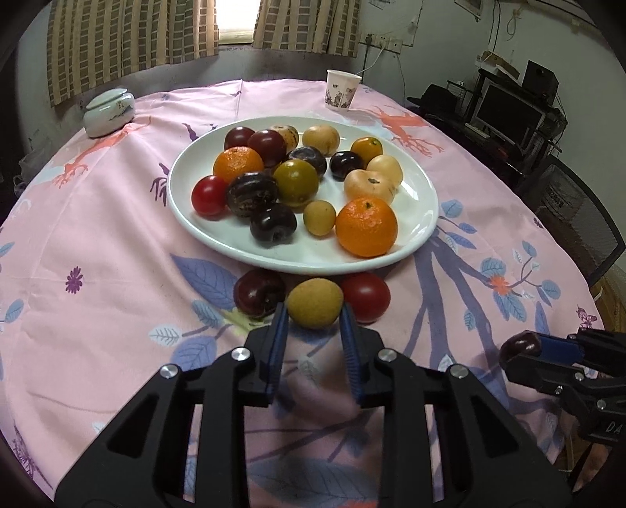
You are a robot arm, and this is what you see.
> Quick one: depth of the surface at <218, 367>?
~7.0 centimeters
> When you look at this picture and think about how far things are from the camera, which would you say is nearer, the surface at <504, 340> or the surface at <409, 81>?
the surface at <504, 340>
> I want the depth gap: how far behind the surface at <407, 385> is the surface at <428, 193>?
~15.2 centimeters
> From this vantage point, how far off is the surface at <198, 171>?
~21.0 centimeters
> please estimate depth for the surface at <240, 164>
~18.5 centimeters
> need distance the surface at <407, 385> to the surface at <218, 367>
~6.3 centimeters
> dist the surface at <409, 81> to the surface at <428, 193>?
~131.4 centimeters
